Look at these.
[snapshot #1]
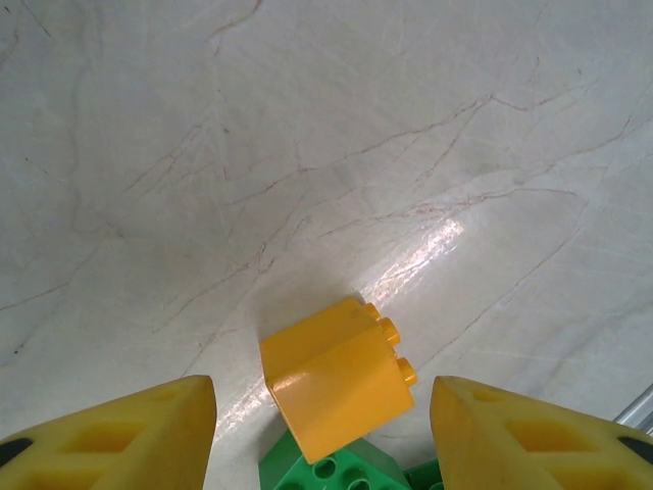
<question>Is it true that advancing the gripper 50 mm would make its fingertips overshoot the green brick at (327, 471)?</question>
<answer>yep</answer>
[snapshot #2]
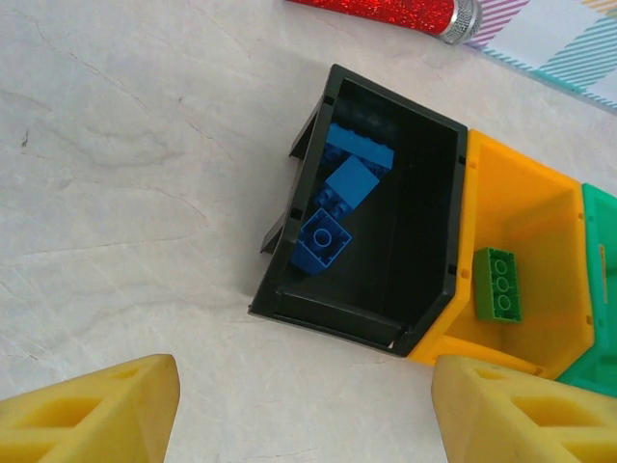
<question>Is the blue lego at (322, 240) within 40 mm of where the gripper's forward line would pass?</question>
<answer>nope</answer>
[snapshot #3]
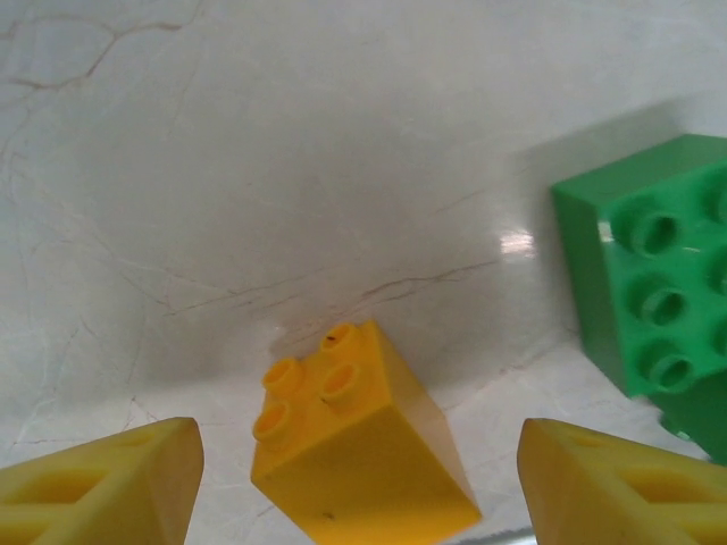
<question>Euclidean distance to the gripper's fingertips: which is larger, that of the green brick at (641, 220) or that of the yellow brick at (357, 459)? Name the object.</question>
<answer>the green brick</answer>
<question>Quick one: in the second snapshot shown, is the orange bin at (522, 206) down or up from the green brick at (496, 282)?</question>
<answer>up</answer>
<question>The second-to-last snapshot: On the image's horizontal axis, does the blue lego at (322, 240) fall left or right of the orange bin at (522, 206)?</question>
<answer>left</answer>
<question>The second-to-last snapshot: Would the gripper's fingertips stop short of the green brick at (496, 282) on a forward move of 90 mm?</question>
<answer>yep</answer>
